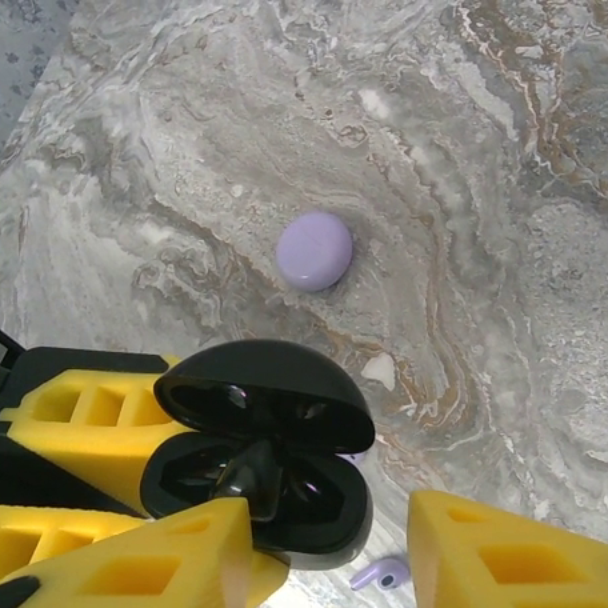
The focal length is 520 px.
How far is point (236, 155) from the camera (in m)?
0.392
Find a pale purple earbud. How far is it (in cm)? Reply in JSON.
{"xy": [378, 572], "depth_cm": 25.9}
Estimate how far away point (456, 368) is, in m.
0.271
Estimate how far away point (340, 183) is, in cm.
33.9
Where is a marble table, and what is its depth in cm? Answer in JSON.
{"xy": [588, 268], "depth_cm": 25.4}
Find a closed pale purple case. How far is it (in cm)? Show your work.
Location: (316, 248)
Edge pixels: (286, 280), (343, 223)
Size in pixels = sqrt((343 - 286)^2 + (280 - 223)^2) = 81 px
Actual size: about 4.9 cm
Depth = focal length * actual size / size in pixels = 520 * 4.9 / 81 = 31.5 cm
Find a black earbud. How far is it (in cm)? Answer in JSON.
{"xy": [246, 474], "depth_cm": 10.0}
